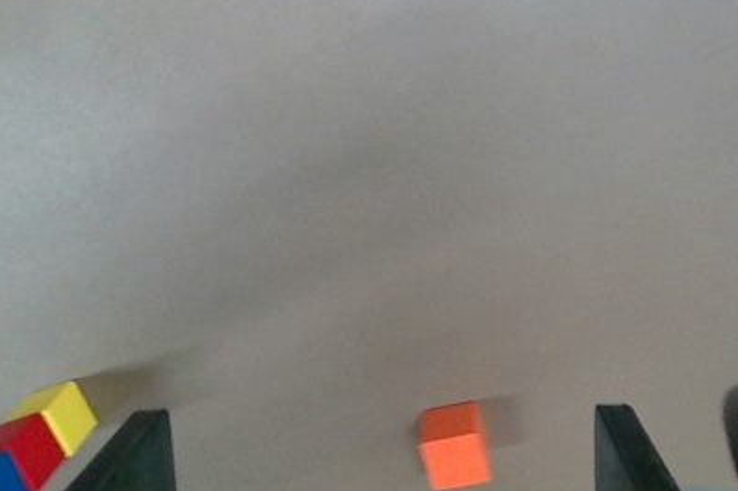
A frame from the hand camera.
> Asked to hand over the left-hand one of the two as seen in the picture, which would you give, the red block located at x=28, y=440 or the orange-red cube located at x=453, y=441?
The red block
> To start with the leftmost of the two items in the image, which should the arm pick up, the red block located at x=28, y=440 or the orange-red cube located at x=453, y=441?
The red block
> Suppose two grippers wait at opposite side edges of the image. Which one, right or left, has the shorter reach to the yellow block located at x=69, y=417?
Left
